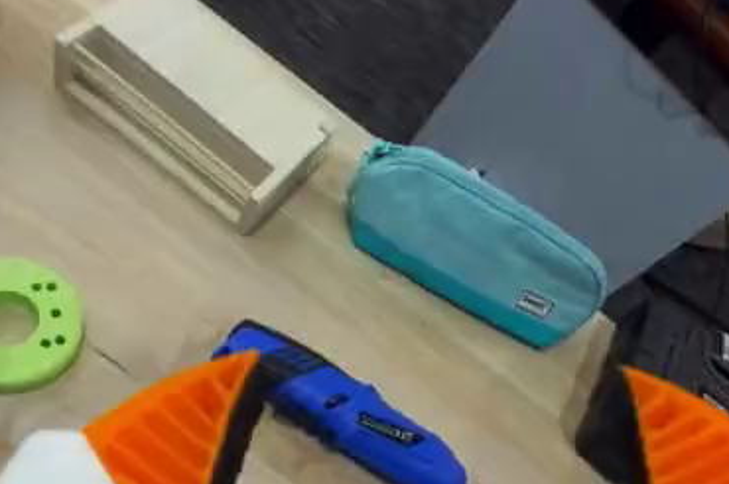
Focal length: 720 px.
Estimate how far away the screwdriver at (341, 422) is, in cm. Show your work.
Real size ~ 4.9 cm
Endpoints: (329, 443), (365, 384)
Size in pixels = sqrt((365 - 329)**2 + (443 - 384)**2) = 69 px
Depth = focal length * real size / size in pixels = 720 * 4.9 / 69 = 51.1 cm
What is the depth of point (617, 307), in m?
2.075
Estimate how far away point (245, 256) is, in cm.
56.9
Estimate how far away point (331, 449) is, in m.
0.535
